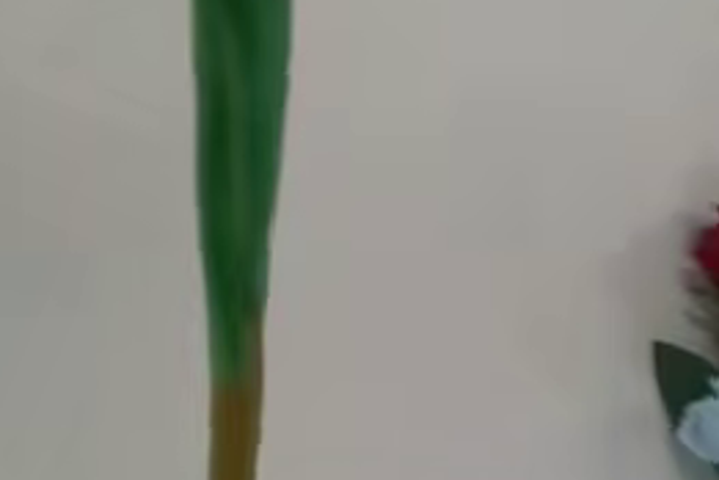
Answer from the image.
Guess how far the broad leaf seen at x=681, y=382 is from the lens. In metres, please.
0.519
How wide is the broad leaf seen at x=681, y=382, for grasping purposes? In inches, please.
1.1
